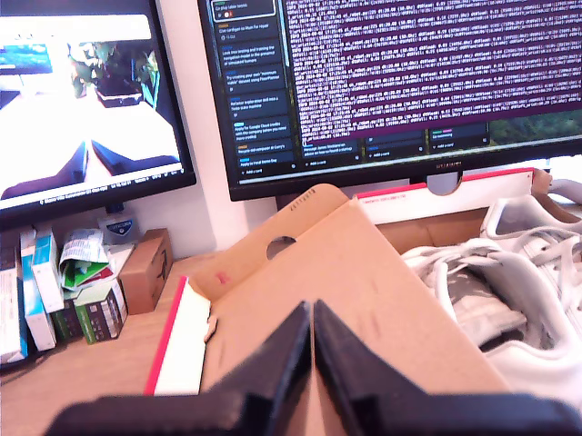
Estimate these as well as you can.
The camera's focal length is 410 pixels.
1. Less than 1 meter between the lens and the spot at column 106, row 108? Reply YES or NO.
YES
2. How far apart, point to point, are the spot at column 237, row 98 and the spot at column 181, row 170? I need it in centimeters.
14.2 centimeters
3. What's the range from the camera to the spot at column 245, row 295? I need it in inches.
17.1 inches
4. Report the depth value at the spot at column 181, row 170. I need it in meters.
0.569 meters
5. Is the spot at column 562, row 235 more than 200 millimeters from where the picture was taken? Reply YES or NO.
YES
